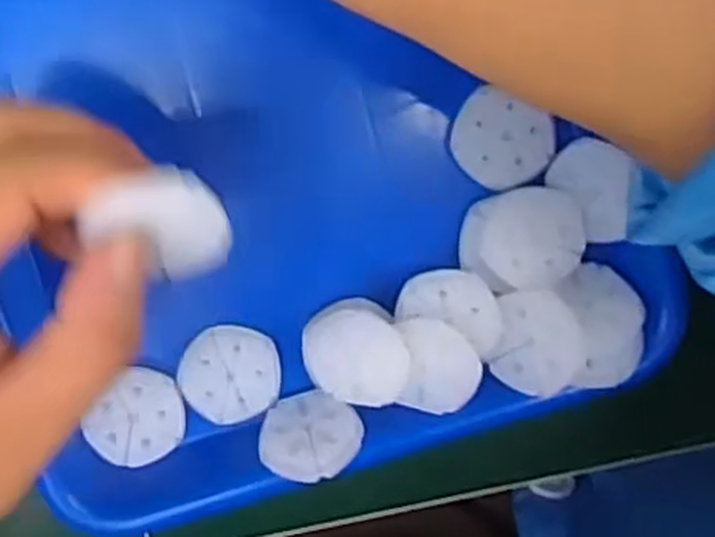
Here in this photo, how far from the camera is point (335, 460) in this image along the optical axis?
32.4 cm

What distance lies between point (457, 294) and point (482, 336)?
0.018 meters

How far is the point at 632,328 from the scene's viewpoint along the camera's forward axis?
339 millimetres

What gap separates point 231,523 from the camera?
1.220 ft

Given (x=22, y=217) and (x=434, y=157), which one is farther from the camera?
(x=434, y=157)

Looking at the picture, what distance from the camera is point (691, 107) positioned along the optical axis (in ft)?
0.774

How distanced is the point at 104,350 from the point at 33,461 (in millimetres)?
38

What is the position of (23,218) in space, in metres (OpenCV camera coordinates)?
(-0.084, -0.012, 0.214)

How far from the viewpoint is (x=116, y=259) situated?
0.215 m

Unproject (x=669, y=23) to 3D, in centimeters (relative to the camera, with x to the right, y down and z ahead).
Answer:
(7.9, -6.3, 23.1)

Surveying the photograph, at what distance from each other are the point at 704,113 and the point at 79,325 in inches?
6.66

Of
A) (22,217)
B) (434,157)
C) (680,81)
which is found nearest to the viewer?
(22,217)

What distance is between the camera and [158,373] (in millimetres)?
334

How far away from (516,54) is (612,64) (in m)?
0.025

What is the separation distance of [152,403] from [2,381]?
0.387 ft

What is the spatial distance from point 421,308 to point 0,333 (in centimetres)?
16.1

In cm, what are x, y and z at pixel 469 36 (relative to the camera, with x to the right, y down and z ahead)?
(3.0, -6.4, 24.2)

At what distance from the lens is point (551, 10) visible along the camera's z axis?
0.770 ft

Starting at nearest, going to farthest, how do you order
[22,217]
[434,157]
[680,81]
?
1. [22,217]
2. [680,81]
3. [434,157]

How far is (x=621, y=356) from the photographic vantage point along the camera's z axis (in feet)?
1.111

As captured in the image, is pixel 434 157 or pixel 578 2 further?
pixel 434 157

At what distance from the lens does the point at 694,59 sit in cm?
23.2
